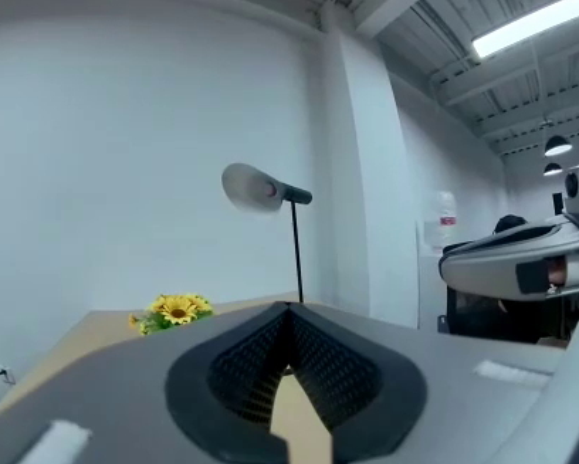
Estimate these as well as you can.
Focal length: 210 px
Operator: Range to the point at column 185, row 115, in meters? No need to be exact. Use a full sentence.
Robot: The point at column 185, row 115 has a depth from the camera of 0.9 m.
Operator: So how far away from us is the point at column 246, row 274 in this picture, in meters? No need to be exact. Use a full sentence.
Robot: In this image, the depth of the point at column 246, row 274 is roughly 1.1 m.
Operator: Quick one: how much further out is the point at column 470, row 219 than the point at column 321, row 158, in meters? No need to be exact. Use a full sentence.
Robot: With the point at column 321, row 158 set to zero depth, the point at column 470, row 219 sits at 1.3 m.
Operator: What distance separates the point at column 249, row 290 from the camera, in meters? No need to be exact. Use a full sentence.
Robot: The distance between the lens and the point at column 249, row 290 is 1.1 m.
Operator: Find the depth of the point at column 402, row 182. (in meters) No need to be exact. Use a full sentence.
Robot: Relative to the camera, the point at column 402, row 182 sits at a depth of 1.3 m.
